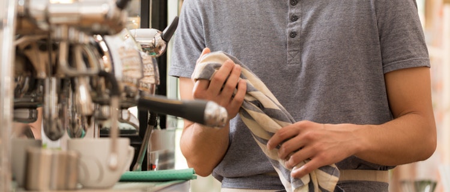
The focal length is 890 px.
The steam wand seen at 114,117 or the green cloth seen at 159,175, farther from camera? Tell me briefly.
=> The green cloth is the more distant one.
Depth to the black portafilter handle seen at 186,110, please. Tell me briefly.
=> It's roughly 1.37 metres from the lens.
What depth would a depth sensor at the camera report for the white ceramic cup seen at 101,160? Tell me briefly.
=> Maybe 1.34 metres.
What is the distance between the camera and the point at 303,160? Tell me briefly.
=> It's roughly 1.92 metres from the lens.
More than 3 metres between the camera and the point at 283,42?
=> nope
